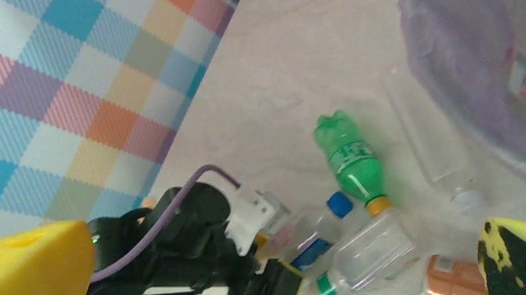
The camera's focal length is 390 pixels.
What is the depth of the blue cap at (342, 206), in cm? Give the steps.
Real span ≈ 3.2 cm
Opposite edges: (331, 195), (349, 213)
Apparent span = √((349 - 331)² + (213 - 195)²) = 25 px
Distance = focal length × real span / apparent span = 390 × 3.2 / 25 = 49.9 cm
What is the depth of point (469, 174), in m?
0.414
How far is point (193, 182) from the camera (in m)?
0.411
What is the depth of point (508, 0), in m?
0.315
